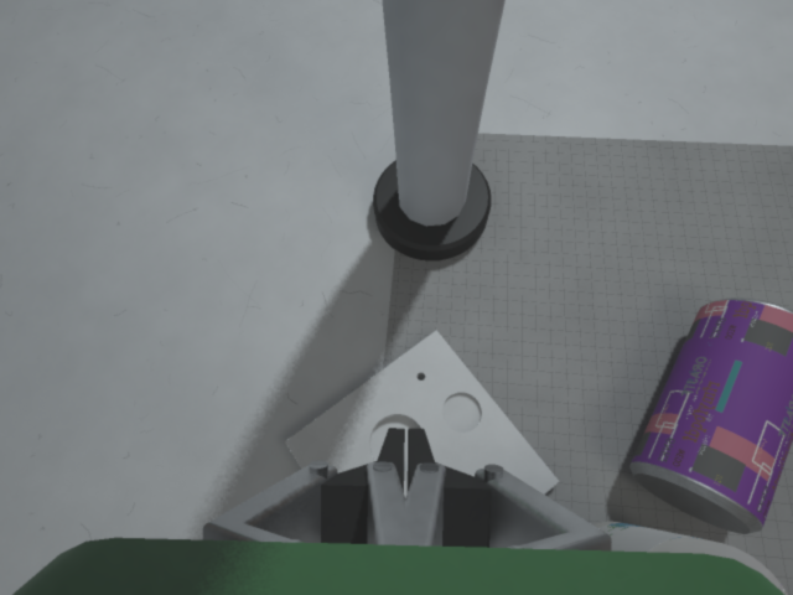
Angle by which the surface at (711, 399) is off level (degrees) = 36
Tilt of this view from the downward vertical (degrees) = 21
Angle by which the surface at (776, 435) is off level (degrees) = 24
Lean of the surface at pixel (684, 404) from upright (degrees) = 32
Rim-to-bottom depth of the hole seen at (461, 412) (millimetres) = 3
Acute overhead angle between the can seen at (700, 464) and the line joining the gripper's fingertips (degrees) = 59
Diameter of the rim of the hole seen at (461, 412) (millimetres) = 26
